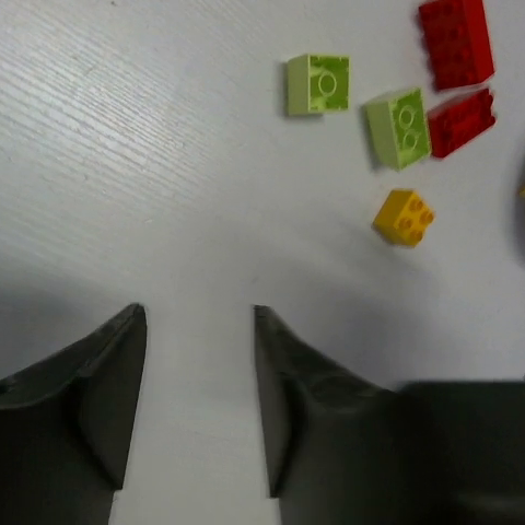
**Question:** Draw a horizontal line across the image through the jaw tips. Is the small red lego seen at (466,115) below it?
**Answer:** no

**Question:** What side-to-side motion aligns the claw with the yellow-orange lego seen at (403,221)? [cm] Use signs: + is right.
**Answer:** 13.8

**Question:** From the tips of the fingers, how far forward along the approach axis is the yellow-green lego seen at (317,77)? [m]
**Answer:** 0.161

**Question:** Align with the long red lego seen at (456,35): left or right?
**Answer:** right

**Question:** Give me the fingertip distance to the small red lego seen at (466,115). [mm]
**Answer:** 278

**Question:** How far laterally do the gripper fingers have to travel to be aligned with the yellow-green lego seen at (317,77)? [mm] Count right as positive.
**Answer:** 64

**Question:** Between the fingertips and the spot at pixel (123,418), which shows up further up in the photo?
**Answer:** the fingertips

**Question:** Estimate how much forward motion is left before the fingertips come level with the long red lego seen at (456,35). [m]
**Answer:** 0.216

